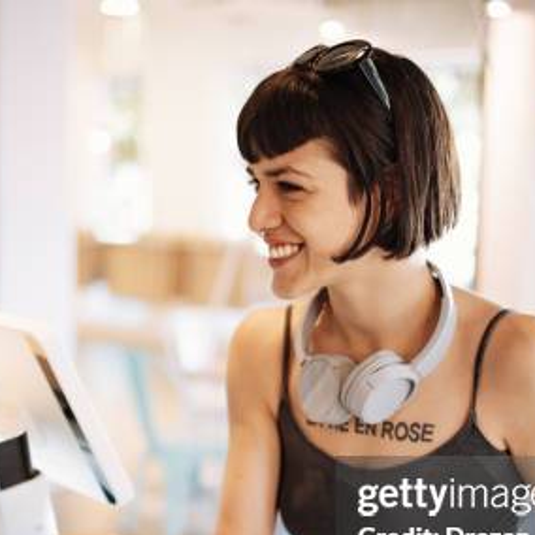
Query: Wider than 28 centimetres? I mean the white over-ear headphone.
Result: No
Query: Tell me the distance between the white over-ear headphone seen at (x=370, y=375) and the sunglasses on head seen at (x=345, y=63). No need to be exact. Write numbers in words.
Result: Twenty-eight centimetres
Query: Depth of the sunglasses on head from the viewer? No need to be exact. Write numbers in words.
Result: One hundred thirty-seven centimetres
